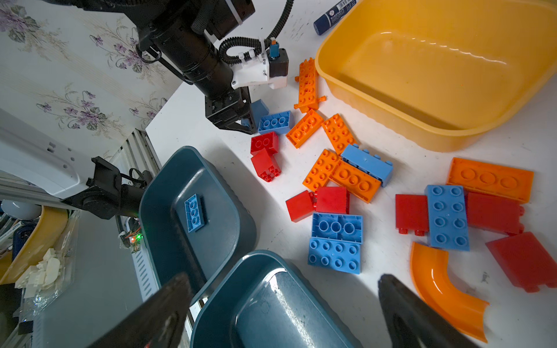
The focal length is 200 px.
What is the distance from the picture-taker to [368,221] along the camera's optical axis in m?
0.256

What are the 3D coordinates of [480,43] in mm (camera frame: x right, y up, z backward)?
(253, 154, -248)

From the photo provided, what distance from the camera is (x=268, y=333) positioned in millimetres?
261

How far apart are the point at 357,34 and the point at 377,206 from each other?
269mm

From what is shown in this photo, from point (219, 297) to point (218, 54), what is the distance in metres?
0.310

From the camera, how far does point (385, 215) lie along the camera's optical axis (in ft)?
0.819

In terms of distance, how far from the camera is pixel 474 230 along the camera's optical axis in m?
0.209

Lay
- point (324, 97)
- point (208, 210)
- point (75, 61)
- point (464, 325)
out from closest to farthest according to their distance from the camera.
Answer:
1. point (464, 325)
2. point (324, 97)
3. point (208, 210)
4. point (75, 61)

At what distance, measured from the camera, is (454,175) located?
224 millimetres

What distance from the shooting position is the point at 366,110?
28.0 cm

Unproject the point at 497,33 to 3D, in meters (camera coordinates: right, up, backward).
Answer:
(0.254, 0.153, -0.230)

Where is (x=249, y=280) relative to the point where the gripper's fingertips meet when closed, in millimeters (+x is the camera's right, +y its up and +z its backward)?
(-44, -93, -180)

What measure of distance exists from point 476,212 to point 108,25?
2.659 ft

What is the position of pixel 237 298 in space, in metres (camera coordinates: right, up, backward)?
(-0.063, -0.169, -0.278)

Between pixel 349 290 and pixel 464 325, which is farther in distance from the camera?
pixel 349 290

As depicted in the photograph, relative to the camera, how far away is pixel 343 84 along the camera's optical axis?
0.265 m

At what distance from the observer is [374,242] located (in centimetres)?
24.6

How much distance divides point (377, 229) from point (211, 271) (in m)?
0.273

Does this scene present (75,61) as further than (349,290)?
Yes

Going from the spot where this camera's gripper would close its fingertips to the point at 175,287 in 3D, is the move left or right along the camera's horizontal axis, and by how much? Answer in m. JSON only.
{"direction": "left", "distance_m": 0.046}

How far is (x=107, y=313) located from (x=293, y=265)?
1.443 feet

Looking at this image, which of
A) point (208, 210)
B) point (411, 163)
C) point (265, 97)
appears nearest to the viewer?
point (411, 163)

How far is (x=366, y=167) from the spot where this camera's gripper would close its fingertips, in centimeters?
19.7

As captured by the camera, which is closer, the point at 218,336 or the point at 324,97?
the point at 218,336

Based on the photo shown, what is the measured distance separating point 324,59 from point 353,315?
33.7cm

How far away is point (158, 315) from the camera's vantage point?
7.4 centimetres

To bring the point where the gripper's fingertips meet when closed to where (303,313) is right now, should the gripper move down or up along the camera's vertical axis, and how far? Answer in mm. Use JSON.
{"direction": "down", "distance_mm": 119}
